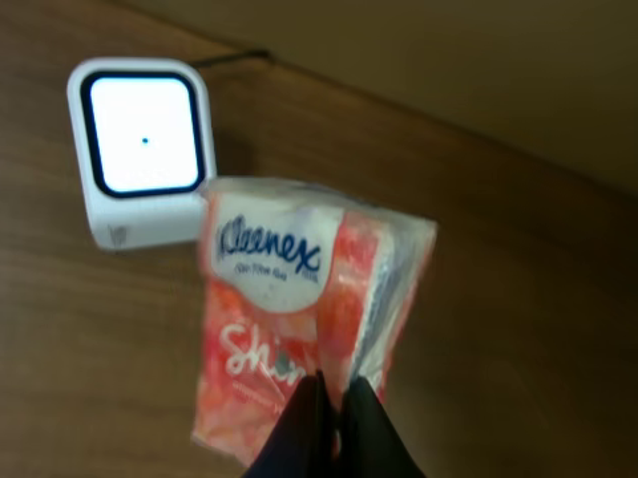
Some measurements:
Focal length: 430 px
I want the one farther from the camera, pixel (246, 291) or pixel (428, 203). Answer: Pixel (428, 203)
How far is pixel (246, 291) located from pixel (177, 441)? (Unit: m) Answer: 0.285 meters
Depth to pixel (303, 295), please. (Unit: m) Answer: 0.097 meters
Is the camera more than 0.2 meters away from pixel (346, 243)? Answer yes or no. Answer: No
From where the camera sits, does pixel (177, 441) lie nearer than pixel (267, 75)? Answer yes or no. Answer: Yes
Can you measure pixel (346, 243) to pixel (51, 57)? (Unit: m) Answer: 0.383 meters
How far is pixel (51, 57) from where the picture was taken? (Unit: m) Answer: 0.360 meters
